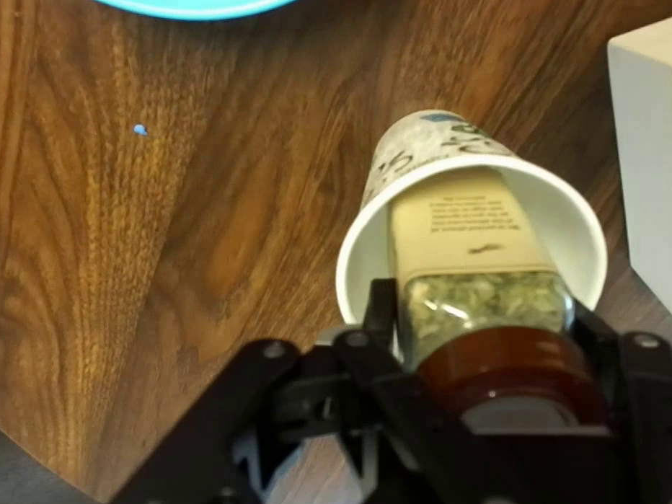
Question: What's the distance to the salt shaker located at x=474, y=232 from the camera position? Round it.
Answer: 0.16 m

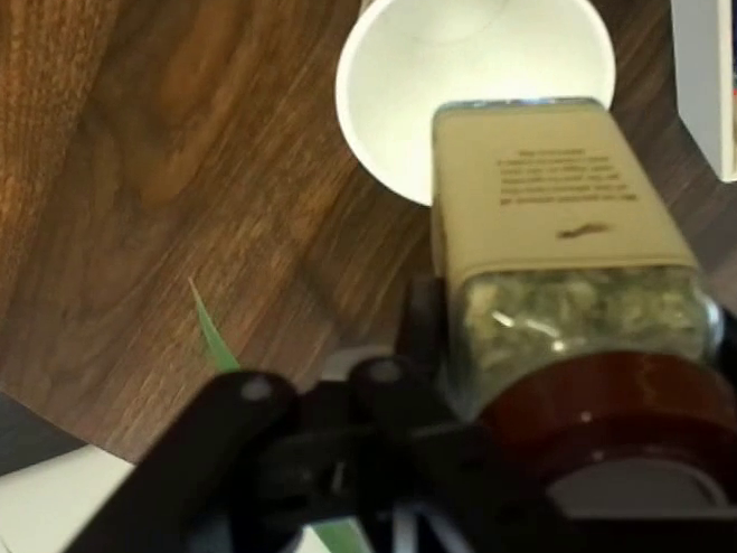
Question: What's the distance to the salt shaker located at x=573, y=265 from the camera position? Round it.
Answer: 0.13 m

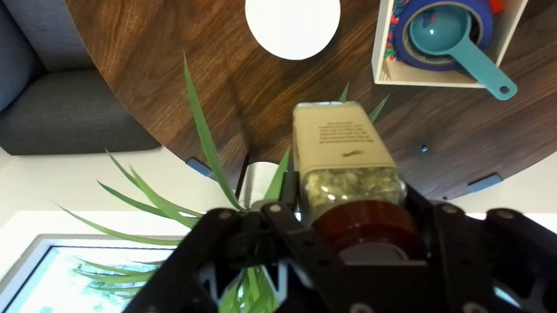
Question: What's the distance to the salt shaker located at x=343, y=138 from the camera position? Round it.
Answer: 0.16 m

